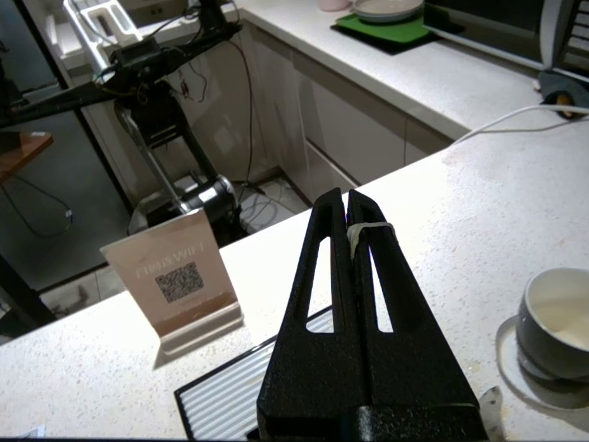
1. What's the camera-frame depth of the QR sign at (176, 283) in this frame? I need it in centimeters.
45.7 cm
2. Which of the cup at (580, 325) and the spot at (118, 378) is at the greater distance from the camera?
the spot at (118, 378)
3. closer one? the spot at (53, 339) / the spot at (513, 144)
the spot at (53, 339)
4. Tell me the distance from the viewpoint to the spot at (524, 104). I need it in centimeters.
76.0 cm
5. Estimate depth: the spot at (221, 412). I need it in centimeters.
27.2 cm
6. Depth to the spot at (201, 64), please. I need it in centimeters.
156.6 cm
